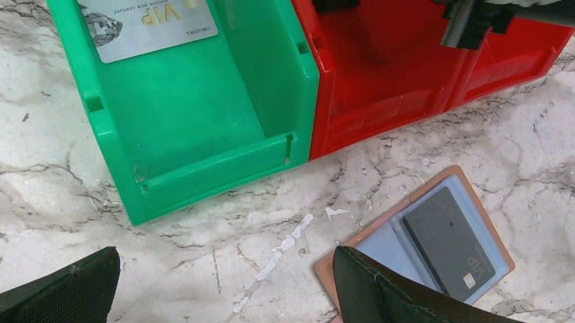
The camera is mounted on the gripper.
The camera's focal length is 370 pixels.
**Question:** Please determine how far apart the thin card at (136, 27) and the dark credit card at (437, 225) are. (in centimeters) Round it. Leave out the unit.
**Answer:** 27

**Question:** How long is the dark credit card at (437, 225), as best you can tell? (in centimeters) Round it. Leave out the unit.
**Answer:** 8

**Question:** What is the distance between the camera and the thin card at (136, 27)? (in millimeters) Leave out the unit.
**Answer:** 252

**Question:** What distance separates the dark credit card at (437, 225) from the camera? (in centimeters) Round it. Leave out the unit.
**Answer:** 29

